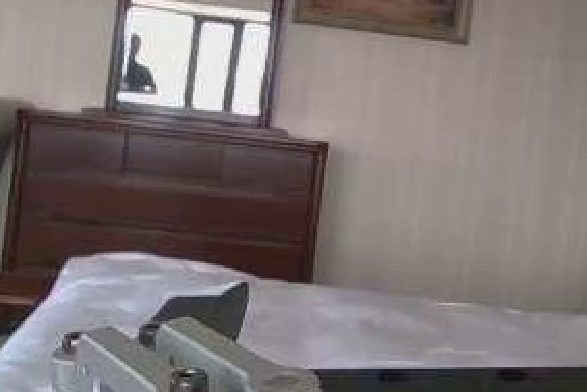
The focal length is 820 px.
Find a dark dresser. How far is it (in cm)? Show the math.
Pixel: (104, 181)
Endpoints: (10, 188), (317, 203)
Size in the image = sqrt((317 - 10)**2 + (203 - 188)**2) = 307 px
Real size ~ 113.2 cm
Distance from the camera = focal length * real size / size in the image = 820 * 113.2 / 307 = 302.4 cm
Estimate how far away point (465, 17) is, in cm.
376.4
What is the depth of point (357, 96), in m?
3.695
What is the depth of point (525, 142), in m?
3.816
